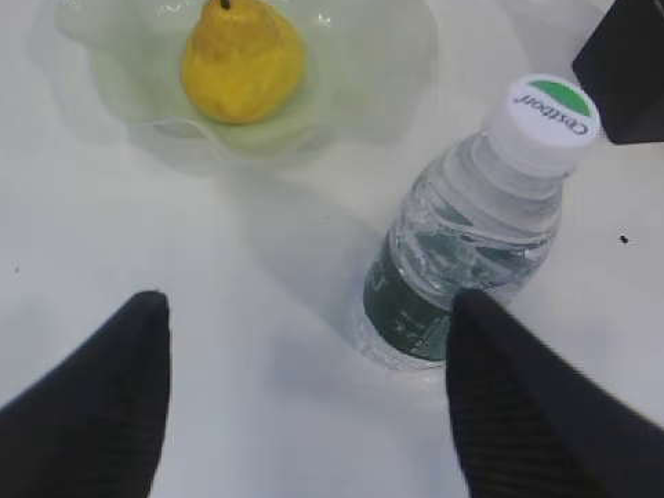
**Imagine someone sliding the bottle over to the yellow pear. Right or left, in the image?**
left

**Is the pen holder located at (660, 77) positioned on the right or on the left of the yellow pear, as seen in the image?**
right

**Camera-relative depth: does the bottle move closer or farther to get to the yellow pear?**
farther

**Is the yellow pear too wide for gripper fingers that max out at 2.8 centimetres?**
Yep.

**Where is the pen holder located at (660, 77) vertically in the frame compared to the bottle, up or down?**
up

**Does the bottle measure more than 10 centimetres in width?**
Nope.

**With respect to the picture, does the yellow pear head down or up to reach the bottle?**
down

